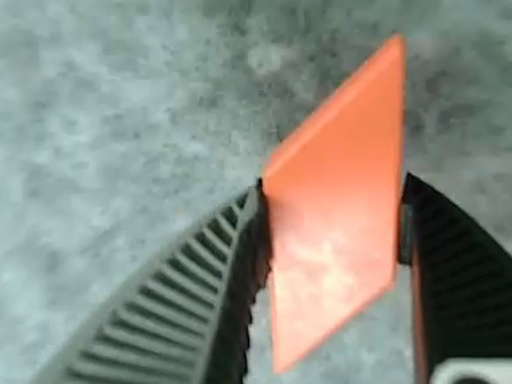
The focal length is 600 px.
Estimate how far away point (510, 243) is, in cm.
15.0
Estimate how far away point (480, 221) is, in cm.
14.7
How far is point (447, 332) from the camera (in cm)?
8.7
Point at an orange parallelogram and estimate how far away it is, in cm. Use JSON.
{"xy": [333, 178], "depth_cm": 11.5}
